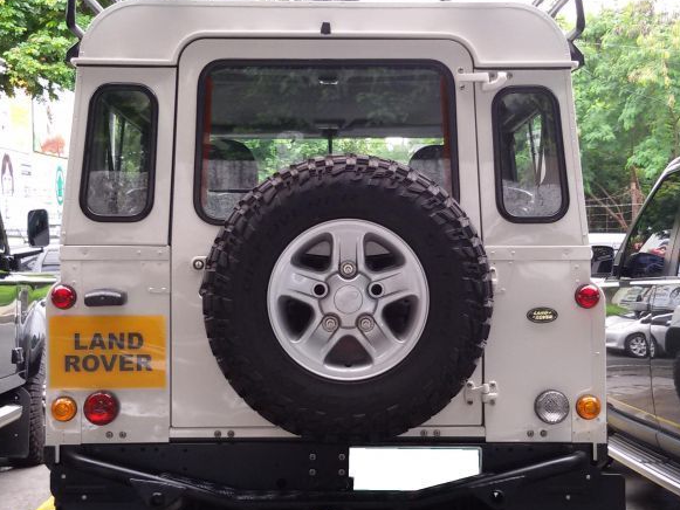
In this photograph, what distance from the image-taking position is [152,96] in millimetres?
3807

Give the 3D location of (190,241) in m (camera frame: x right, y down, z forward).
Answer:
(-0.58, -0.05, 3.76)

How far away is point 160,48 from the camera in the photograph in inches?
149

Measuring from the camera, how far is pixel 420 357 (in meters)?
3.30

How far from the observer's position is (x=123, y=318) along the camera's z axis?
3.69 metres

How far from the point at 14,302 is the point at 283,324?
15.1 ft

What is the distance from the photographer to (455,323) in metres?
3.29

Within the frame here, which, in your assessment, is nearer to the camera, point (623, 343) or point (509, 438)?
point (509, 438)

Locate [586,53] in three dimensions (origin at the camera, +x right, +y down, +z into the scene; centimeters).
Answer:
(589, -482, 2299)

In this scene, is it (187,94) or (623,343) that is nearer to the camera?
(187,94)

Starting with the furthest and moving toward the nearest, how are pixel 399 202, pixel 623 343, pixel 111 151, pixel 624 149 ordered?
pixel 624 149 → pixel 623 343 → pixel 111 151 → pixel 399 202

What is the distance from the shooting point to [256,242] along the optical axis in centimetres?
329

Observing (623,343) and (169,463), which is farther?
(623,343)

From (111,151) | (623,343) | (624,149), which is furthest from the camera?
(624,149)

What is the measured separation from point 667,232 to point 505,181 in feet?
8.03

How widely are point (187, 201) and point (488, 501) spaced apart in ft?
5.33

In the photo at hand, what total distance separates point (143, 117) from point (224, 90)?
34cm

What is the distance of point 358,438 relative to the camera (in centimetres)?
330

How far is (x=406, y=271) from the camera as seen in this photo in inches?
131

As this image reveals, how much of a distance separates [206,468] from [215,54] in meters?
1.60

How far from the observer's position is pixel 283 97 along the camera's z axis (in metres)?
3.90

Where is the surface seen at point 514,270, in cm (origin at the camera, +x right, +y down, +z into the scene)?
(68, 6, 376)

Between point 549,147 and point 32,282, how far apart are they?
5172 mm
